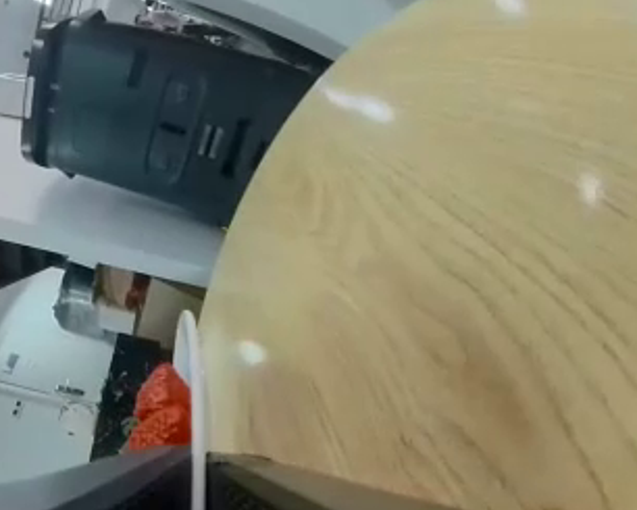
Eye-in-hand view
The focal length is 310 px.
### Which sits further from the lens, the spot at pixel column 88, row 188 or the spot at pixel column 134, row 128? Reply in plain English.
the spot at pixel column 88, row 188

### The spot at pixel column 86, row 205 to the spot at pixel column 88, row 188, how far in millimeters? Reply in plain English.
About 162 mm, straight-line.

### What's the as-the-crow-flies distance from the spot at pixel column 371, row 138 to the spot at pixel column 411, row 221 in millimeters? Reply in plain English.
79 mm or so.

### The spot at pixel column 411, row 221 — depth in millimeters? Reply in plain English.
Its depth is about 179 mm.

### In this photo, does the spot at pixel column 371, row 138 lie less than 300 mm from the point the shot was taken from?
Yes.

### By how much does the camera's distance to the spot at pixel column 252, row 36 exceed its distance to the spot at pixel column 219, row 119 in millimeters? Reply in plain English.
Around 154 mm deeper.

